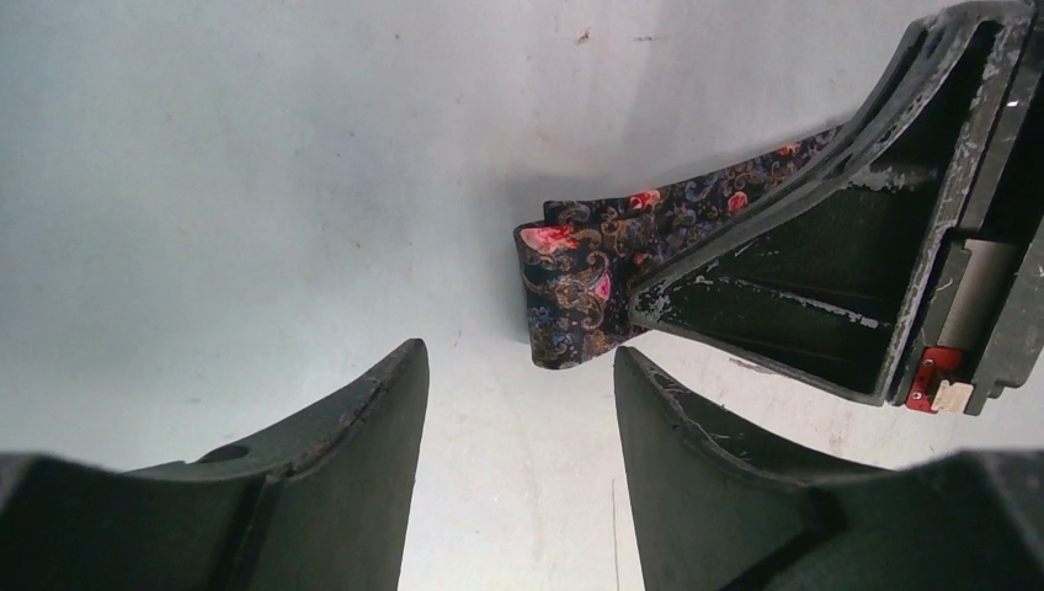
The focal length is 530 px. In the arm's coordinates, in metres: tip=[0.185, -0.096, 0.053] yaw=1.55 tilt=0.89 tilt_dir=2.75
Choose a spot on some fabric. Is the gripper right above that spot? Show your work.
Fabric: pixel (603, 240)
Going straight down, the gripper lands at: (461, 335)
Offset right in the picture ≈ 0.043 m
Offset up in the picture ≈ 0.034 m
Picture right, in the arm's axes = (cos(yaw), sin(yaw)) = (cos(1.55), sin(1.55)) = (0.021, 1.000)
Picture up, in the arm's axes = (-sin(yaw), cos(yaw)) = (-1.000, 0.021)
Move = offset right × picture right + offset up × picture up = 0.043 × (0.021, 1.000) + 0.034 × (-1.000, 0.021) = (-0.033, 0.044) m
Goal = tip + move = (0.185, -0.096) + (-0.033, 0.044) = (0.152, -0.052) m
Length of the move = √((-0.033)² + 0.044²) = 0.055 m
Lined up (within 0.02 m)? 0.055 ≥ 0.02, so no
